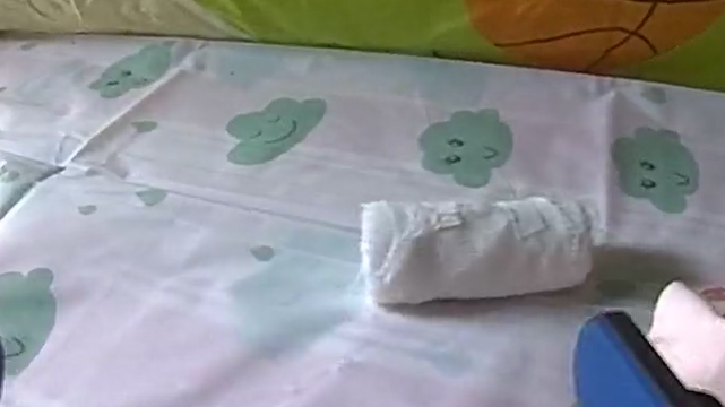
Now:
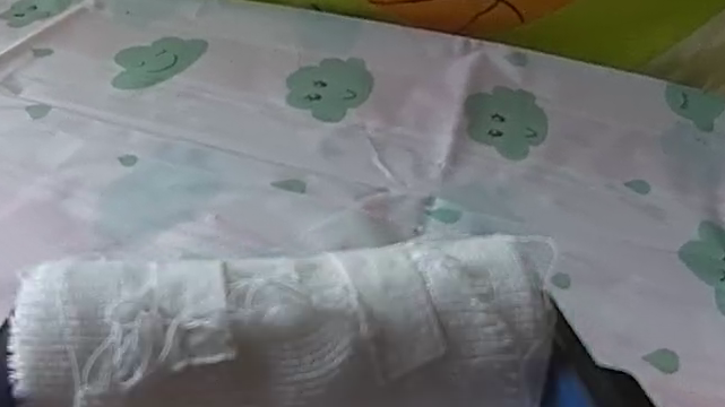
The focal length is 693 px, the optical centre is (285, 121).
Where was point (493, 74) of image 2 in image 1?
[633, 114]
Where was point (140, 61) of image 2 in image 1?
[256, 130]
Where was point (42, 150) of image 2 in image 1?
[162, 244]
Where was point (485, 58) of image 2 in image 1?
[622, 97]
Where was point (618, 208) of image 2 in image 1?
out of view
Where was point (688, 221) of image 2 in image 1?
out of view
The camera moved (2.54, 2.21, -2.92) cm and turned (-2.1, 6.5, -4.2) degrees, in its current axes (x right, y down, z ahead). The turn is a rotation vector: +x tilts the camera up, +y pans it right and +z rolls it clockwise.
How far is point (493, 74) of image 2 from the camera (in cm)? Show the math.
In image 1: (633, 114)
Lens distortion: too large to triangulate
Depth: about 36.8 cm
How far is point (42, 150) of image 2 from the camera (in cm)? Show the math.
In image 1: (162, 244)
Lens distortion: too large to triangulate
Depth: about 29.4 cm
